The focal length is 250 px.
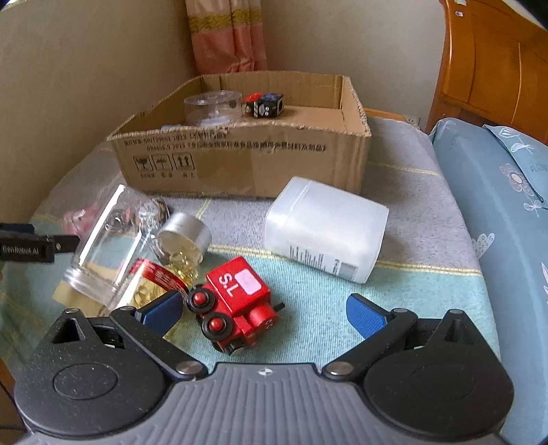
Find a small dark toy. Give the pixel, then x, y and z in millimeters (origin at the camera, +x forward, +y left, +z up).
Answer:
(265, 105), at (338, -1, 188)

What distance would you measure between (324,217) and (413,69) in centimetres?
107.7

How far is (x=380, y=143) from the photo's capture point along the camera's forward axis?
328mm

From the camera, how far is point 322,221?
6.88 inches

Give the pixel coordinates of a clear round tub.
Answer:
[214, 106]

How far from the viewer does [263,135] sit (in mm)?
194

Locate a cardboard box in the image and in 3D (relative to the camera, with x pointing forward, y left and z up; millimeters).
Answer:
(247, 164), at (219, 16, 62)

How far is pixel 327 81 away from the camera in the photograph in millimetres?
353

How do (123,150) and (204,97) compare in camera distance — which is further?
(204,97)

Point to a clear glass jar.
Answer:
(106,245)

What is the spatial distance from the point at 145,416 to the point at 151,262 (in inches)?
5.01

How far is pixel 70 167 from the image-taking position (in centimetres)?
39.2

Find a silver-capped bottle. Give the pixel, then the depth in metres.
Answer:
(183,240), 0.174 metres

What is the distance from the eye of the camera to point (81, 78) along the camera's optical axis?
0.342 m

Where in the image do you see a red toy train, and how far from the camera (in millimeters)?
(235, 300), 151 millimeters

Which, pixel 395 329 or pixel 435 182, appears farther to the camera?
pixel 435 182

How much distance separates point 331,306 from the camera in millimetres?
175

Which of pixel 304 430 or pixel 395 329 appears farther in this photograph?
pixel 395 329

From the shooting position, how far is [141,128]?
0.265m

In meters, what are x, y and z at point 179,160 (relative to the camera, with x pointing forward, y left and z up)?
(0.225, 0.081, 0.070)

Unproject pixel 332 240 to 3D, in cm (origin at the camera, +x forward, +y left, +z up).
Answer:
(16.9, -4.6, -0.4)

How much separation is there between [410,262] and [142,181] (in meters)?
0.278

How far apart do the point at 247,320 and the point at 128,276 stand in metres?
0.083
